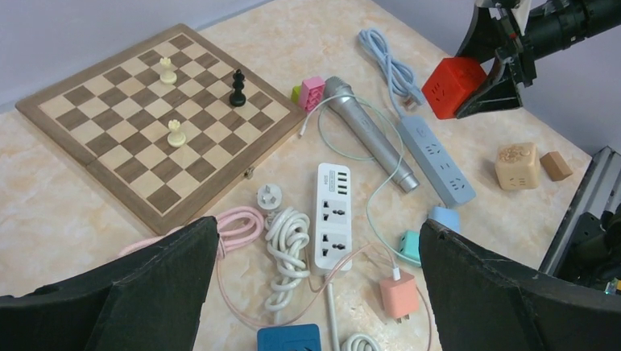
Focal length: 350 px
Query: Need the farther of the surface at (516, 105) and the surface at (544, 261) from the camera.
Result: The surface at (544, 261), I'd say.
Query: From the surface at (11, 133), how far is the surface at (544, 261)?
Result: Around 80.1 centimeters, point to point.
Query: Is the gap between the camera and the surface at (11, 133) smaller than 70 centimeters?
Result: Yes
